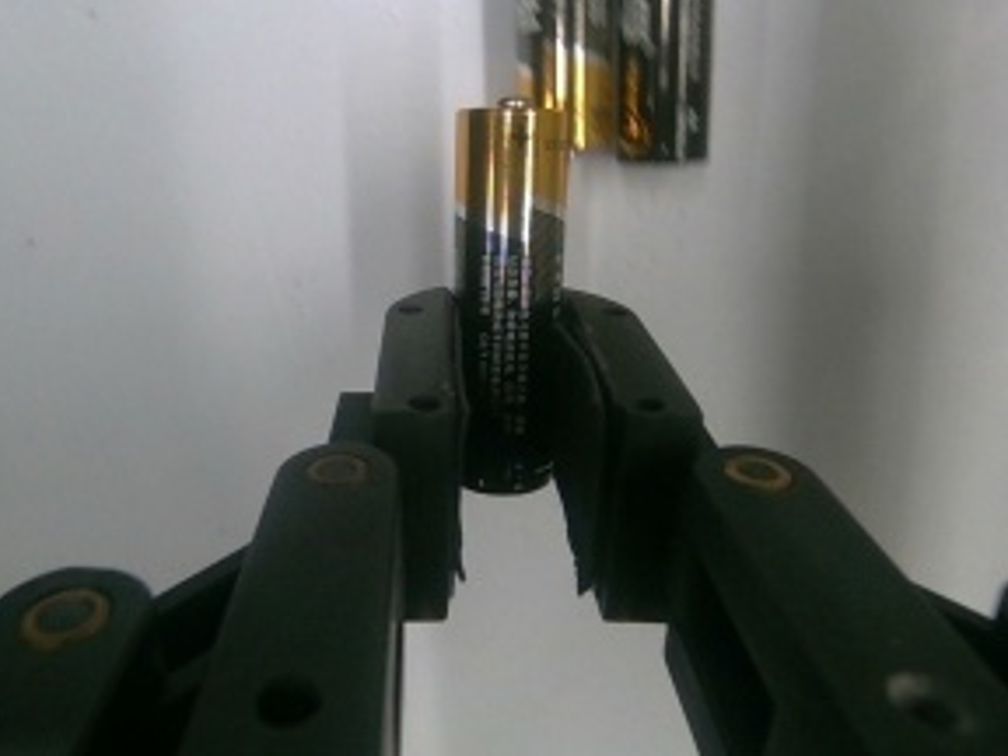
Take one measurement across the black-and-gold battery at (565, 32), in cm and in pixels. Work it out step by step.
Actual size ≈ 1.3 cm
Edges: (521, 34), (612, 31)
Size in pixels = √((612 - 521)² + (34 - 31)²) = 91 px
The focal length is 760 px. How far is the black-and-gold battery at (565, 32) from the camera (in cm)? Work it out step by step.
Distance from the camera = focal length · actual size / size in pixels = 760 · 1.3 / 91 = 10.9 cm
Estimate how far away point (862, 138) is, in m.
0.127
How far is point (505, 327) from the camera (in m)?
0.096
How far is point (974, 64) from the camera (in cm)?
12.5
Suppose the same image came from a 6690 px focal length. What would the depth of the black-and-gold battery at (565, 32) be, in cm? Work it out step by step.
Distance from the camera = focal length · actual size / size in pixels = 6690 · 1.3 / 91 = 95.6 cm
